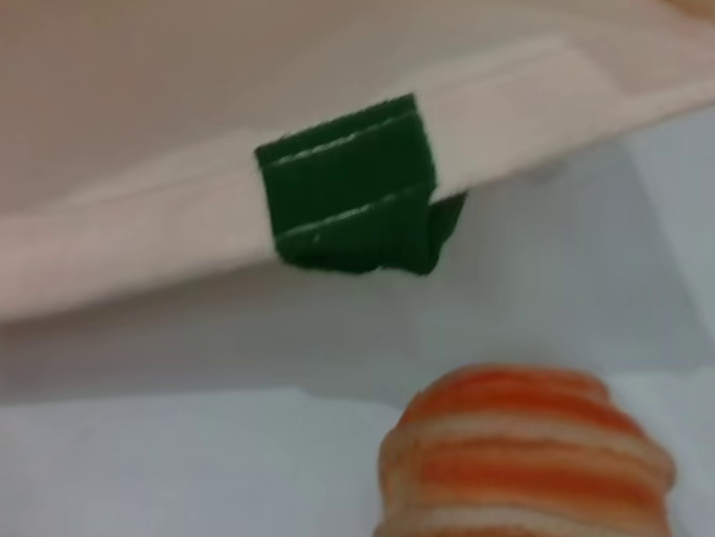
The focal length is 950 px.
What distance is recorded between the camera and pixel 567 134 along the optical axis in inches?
6.91

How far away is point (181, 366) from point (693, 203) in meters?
0.152

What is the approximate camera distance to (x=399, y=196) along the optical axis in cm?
17.8

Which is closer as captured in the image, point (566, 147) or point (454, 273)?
point (566, 147)

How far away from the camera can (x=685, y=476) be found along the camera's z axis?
23.3 cm

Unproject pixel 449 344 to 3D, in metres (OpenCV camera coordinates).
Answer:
(0.024, 0.020, 0.250)

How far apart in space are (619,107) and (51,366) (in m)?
0.152

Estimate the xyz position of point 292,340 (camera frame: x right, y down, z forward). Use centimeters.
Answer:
(-1.7, 1.9, 24.8)

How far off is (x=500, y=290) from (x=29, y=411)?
0.126m

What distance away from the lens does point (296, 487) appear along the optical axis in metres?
0.227

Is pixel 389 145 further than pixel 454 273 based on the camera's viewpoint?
No

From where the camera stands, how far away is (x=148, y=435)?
233 millimetres

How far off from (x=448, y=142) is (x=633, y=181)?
121 millimetres

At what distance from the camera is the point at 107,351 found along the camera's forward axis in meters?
0.245

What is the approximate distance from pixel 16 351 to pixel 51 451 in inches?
1.18

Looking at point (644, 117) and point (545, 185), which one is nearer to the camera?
point (644, 117)

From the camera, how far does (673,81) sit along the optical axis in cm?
17.8

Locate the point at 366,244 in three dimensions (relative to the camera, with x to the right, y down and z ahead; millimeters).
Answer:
(2, -4, 181)

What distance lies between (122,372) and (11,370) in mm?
28

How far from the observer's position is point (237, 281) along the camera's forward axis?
0.258 m

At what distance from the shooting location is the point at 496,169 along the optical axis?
0.175 metres
